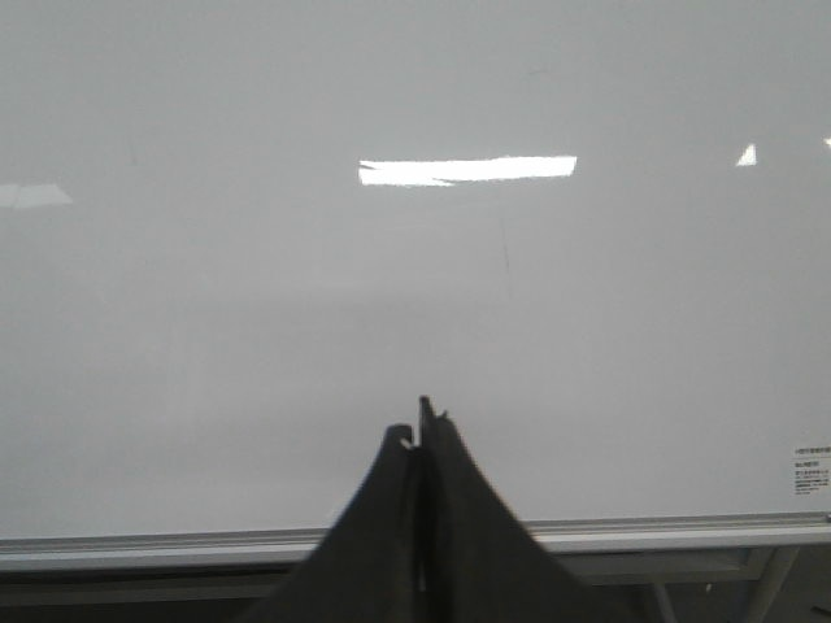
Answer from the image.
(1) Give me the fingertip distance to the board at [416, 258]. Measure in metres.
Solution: 0.236 metres
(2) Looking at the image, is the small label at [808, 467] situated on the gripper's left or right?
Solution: right
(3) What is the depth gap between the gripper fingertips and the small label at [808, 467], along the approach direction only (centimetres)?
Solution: 20.9 centimetres
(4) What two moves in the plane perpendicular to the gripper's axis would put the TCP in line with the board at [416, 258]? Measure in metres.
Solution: 0.002 metres to the left, 0.031 metres down
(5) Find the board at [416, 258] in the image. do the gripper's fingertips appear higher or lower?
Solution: lower
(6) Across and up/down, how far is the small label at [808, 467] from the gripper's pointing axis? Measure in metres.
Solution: 0.218 metres to the right, 0.146 metres down
